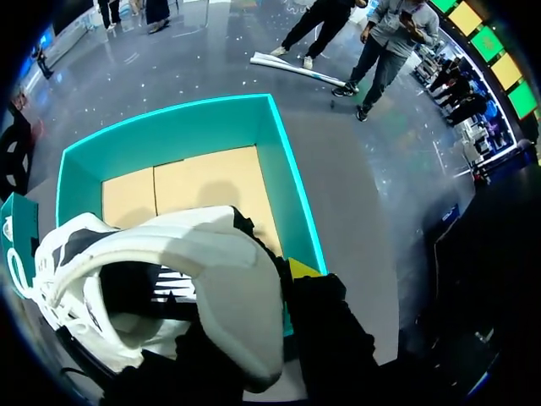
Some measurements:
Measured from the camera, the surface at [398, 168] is 1.53 m away.
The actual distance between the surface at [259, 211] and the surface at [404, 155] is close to 2.06 m.
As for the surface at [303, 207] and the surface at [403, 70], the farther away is the surface at [403, 70].
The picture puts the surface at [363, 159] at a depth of 0.42 m.
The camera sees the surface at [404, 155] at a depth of 1.63 m.
